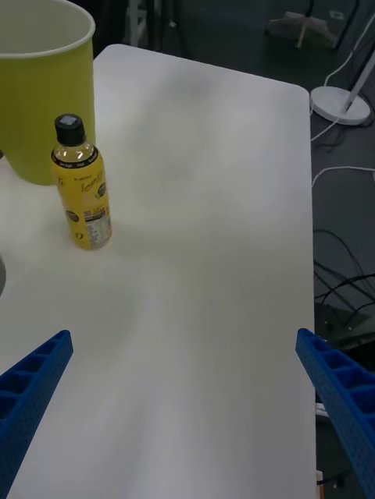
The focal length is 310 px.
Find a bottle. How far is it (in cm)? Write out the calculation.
Pixel: (83, 198)
Opposite edges: (56, 185), (105, 178)
Size in pixels = √((105 - 56)² + (185 - 178)²) = 49 px
Actual size ≈ 6.0 cm
Distance = focal length · actual size / size in pixels = 310 · 6.0 / 49 = 38.0 cm
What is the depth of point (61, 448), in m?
0.332
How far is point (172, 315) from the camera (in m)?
0.437
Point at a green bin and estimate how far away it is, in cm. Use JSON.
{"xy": [47, 100], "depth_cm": 42.1}
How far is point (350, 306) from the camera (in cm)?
137.6
